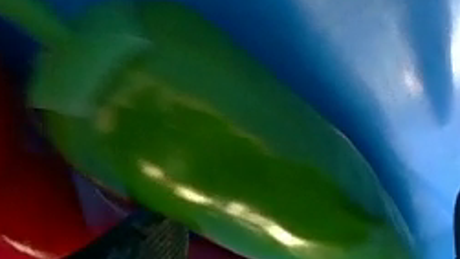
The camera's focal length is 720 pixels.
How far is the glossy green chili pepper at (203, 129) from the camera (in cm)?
12.9
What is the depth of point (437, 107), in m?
0.15
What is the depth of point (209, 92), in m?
0.12
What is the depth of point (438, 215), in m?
0.18
